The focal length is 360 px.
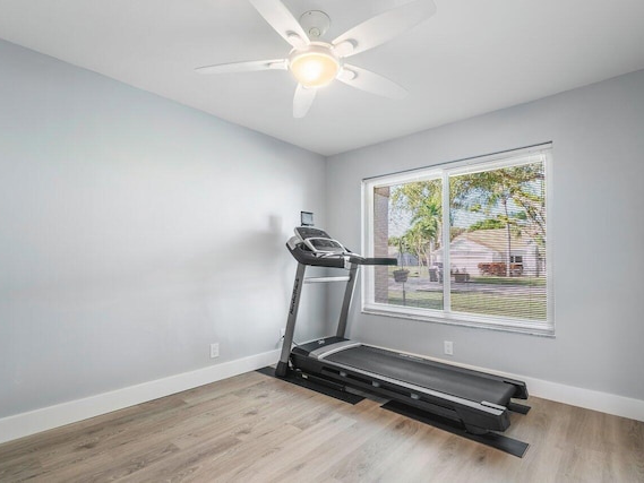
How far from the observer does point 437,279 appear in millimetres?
3668

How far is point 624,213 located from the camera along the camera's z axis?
8.31 feet

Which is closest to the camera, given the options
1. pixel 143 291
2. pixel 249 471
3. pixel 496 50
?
pixel 249 471

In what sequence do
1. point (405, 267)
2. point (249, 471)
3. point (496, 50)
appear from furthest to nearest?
point (405, 267)
point (496, 50)
point (249, 471)

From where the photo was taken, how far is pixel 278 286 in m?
3.94

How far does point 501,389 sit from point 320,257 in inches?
68.6

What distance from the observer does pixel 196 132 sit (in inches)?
129

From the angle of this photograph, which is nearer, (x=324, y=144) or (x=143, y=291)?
(x=143, y=291)

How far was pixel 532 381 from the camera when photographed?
2889mm

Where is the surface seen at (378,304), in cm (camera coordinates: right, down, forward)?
(67, 74, 417)

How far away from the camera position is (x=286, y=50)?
7.64 feet

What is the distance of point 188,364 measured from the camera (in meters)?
3.14

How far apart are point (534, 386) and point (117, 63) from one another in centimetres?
402

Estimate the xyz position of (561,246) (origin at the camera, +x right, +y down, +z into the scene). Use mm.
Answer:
(1920, 36, 2809)

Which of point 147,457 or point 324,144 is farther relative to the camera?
point 324,144

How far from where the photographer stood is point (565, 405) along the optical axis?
2.69 meters

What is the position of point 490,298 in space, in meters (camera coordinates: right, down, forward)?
(1.57, 0.53, 3.28)

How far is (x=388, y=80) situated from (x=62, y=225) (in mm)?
2361

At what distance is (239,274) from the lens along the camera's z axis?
11.7 ft

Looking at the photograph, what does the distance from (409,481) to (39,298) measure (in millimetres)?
2522

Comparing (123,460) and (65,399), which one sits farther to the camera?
(65,399)

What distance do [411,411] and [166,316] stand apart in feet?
6.89

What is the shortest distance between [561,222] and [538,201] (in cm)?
29
